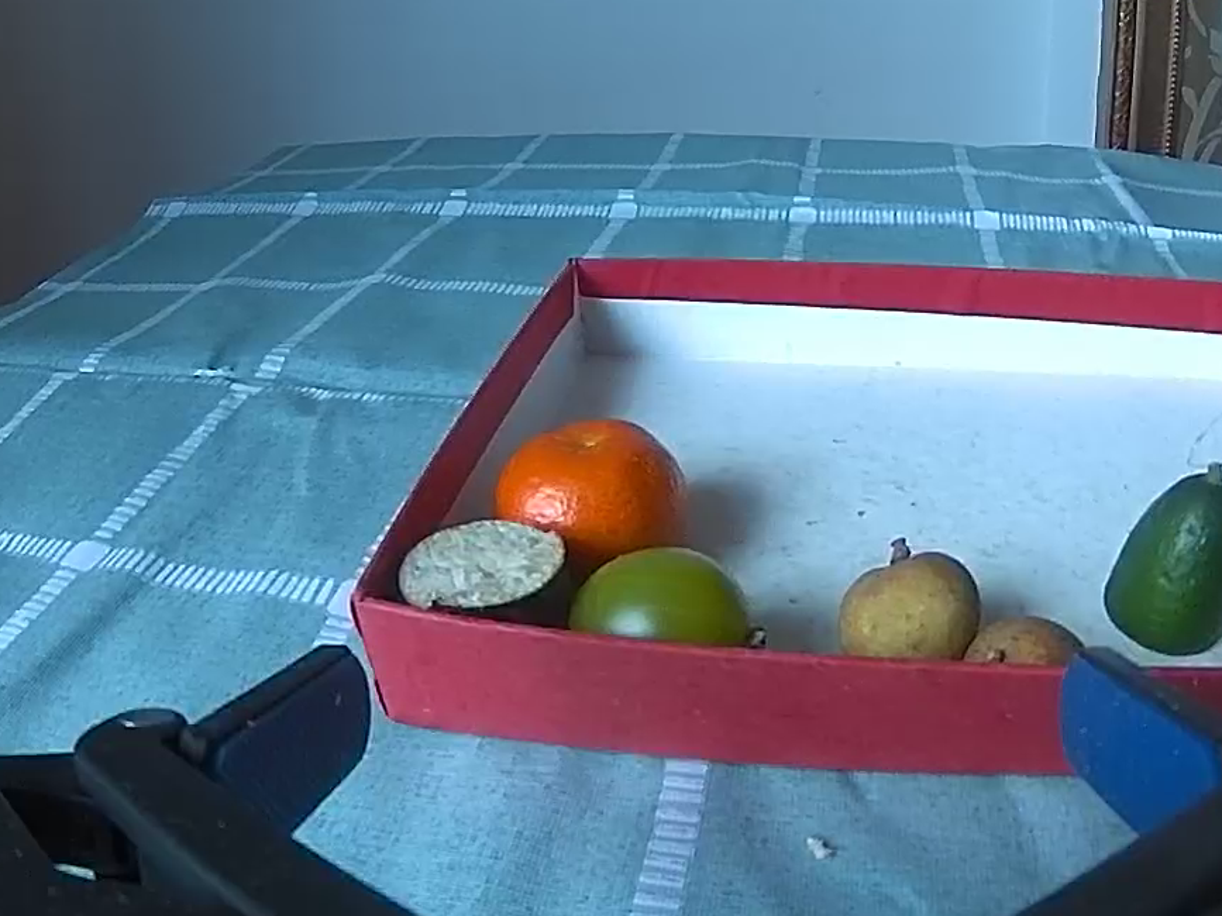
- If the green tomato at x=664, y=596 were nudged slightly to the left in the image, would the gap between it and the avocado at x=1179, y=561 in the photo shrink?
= no
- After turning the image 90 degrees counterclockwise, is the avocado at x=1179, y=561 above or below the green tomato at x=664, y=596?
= above
